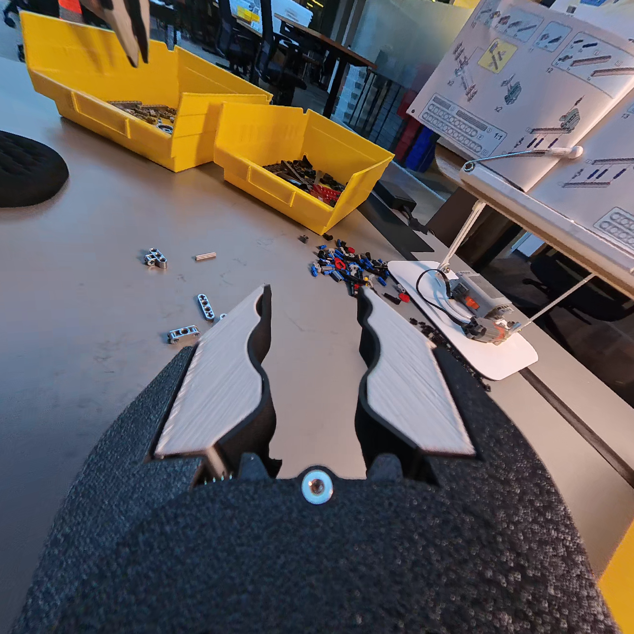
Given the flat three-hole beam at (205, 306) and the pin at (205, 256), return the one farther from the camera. pin
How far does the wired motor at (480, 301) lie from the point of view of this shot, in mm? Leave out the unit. 378
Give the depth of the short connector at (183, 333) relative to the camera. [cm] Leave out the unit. 21.7
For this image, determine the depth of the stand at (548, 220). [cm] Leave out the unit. 26.3
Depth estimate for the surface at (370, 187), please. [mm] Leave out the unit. 545
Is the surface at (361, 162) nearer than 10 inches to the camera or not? Nope
